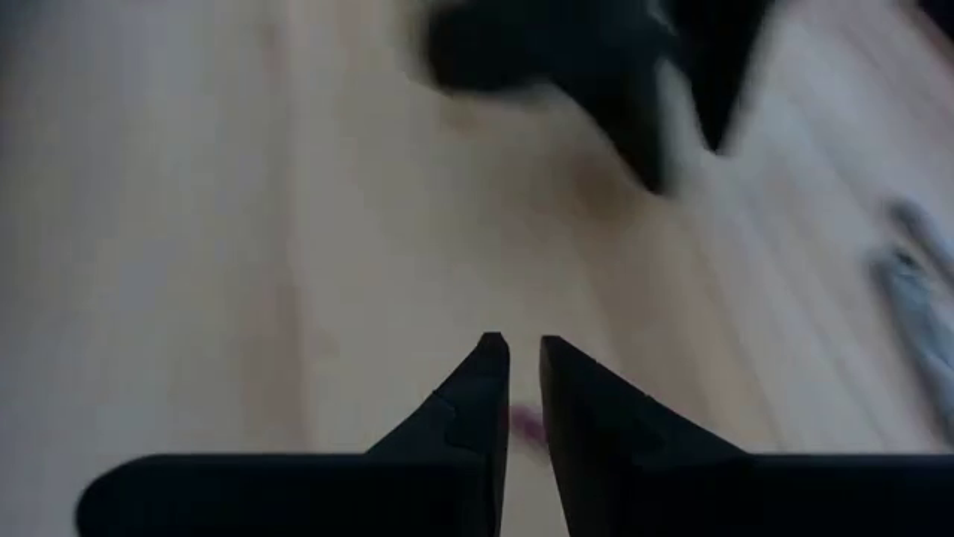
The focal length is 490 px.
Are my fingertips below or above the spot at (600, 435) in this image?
above
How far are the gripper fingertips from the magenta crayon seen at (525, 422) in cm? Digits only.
6.5
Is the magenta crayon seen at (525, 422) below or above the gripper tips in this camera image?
below
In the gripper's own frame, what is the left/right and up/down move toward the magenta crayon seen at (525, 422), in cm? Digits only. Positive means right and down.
(0.4, 5.0)
